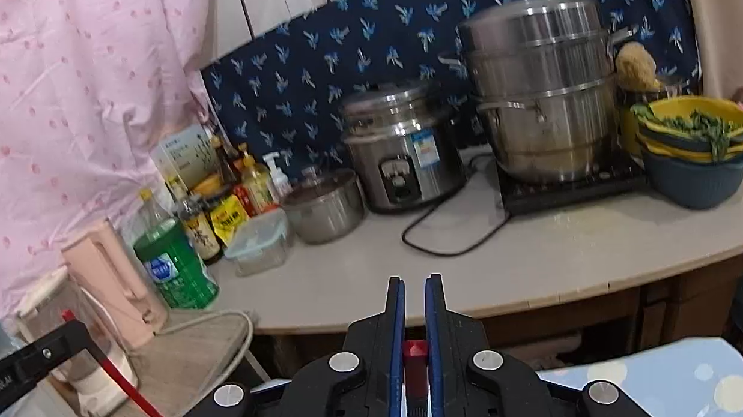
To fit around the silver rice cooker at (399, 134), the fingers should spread 22.4cm.
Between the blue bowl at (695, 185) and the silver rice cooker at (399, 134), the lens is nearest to the blue bowl.
